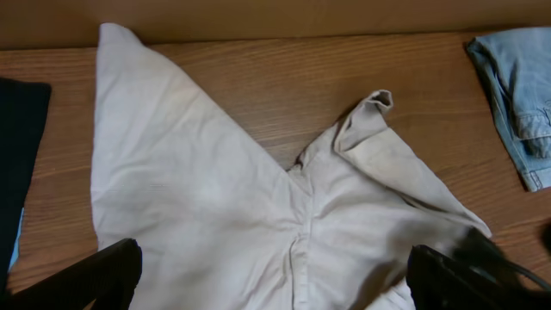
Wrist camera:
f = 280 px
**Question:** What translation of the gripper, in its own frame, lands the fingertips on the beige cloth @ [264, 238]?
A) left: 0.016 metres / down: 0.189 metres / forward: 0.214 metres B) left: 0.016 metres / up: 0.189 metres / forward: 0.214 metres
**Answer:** A

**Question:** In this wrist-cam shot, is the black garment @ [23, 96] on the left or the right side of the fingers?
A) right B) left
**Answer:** B

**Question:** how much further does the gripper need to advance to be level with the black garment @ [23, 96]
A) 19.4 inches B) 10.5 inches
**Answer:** B

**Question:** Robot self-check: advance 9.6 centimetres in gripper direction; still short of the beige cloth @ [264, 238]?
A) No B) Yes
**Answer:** B

